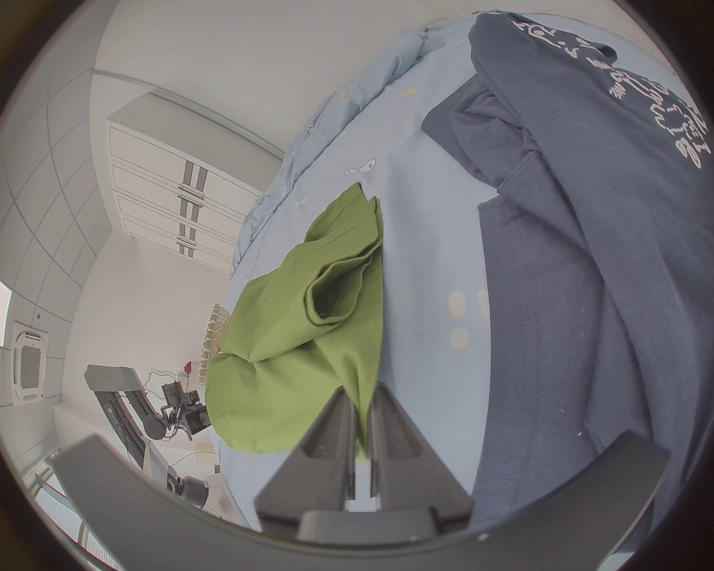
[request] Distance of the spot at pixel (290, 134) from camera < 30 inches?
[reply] nope
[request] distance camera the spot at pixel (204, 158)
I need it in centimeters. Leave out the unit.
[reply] 95.5
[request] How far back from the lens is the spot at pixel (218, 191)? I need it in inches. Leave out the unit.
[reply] 46.3
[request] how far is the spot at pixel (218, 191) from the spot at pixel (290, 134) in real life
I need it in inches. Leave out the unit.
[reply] 29.2
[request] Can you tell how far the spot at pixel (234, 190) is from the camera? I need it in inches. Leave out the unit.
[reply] 47.1
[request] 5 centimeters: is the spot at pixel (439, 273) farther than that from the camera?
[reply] yep
